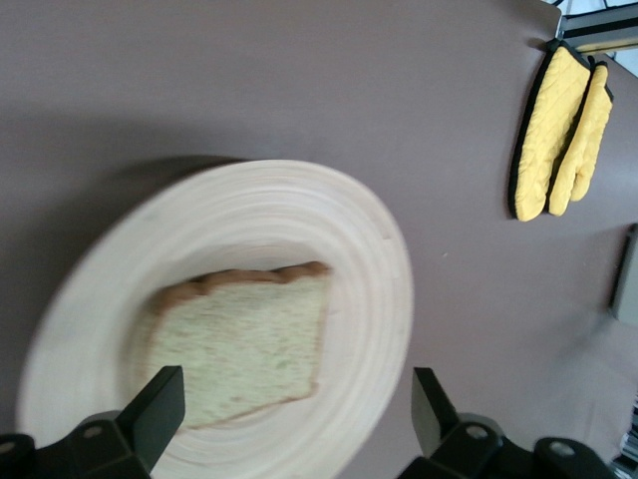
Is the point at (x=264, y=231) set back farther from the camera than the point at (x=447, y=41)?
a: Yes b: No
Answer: b
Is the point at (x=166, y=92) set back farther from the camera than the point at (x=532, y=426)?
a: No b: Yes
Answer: a
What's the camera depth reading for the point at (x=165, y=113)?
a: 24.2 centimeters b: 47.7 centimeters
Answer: a
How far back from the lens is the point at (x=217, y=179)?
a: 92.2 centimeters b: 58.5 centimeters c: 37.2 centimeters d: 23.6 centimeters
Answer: d
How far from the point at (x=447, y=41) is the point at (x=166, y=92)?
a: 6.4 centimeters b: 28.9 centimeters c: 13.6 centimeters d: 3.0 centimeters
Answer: b
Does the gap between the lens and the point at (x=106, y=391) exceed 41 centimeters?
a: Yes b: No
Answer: b
